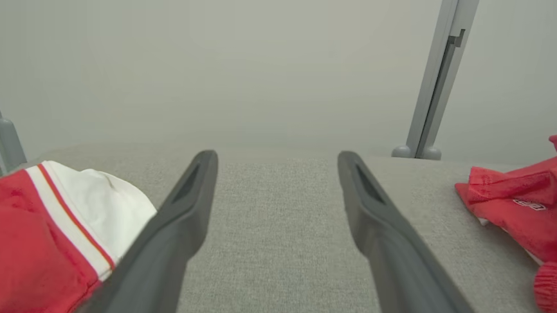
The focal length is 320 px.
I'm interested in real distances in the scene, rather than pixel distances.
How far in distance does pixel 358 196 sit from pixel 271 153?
31.9 cm

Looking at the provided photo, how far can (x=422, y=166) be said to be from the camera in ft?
1.241

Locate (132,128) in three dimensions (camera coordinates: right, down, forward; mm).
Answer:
(-348, -68, 755)

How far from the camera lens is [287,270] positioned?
0.244m

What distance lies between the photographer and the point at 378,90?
0.656 metres

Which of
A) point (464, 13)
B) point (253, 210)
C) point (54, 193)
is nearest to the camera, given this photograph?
point (54, 193)

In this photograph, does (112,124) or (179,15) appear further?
(112,124)

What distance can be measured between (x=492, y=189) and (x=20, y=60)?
0.913 metres

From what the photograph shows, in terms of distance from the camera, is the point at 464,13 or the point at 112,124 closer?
the point at 464,13

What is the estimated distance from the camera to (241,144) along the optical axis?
744 mm

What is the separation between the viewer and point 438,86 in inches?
25.71

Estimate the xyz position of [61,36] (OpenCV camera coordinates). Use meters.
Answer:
(-0.463, -0.255, 0.657)

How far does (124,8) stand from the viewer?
616mm

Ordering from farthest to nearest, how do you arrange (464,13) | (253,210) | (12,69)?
(12,69) > (464,13) > (253,210)

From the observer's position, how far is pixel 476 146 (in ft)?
2.297

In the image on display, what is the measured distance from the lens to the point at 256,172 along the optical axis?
1.187ft

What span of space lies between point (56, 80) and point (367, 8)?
697mm

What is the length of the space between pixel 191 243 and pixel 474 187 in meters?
0.308

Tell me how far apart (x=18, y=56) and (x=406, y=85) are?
0.854 meters

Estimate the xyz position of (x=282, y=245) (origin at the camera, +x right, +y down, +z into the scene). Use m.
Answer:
(0.004, 0.074, 0.266)

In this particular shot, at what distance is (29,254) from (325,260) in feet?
0.651

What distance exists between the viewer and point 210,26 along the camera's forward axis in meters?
0.619
